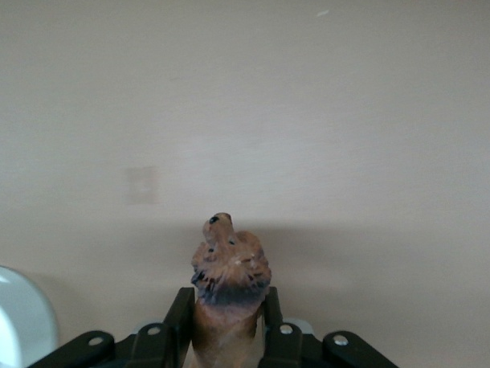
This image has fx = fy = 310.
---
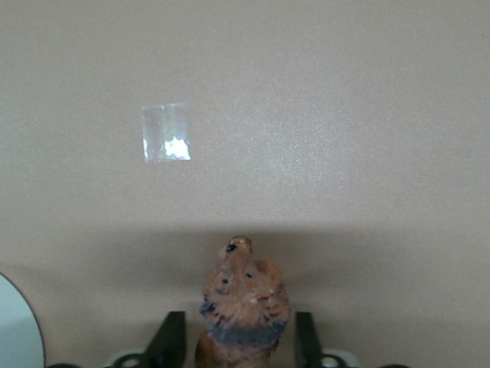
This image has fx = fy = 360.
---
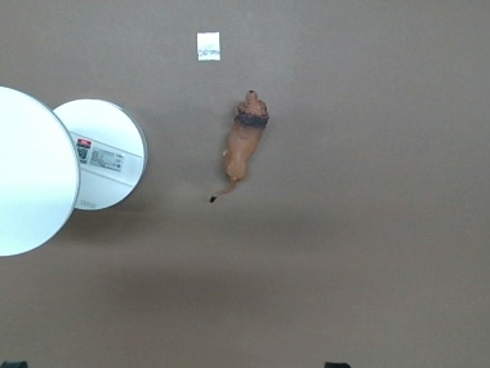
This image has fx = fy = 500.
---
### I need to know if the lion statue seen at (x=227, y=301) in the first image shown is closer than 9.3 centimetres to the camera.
No.

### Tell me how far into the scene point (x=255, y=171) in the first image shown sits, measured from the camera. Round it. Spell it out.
Twenty-four centimetres.

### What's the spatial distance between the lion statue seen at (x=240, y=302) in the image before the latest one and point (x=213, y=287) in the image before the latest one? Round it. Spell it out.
One centimetre.

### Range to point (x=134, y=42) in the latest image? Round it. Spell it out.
Fifty-four centimetres.

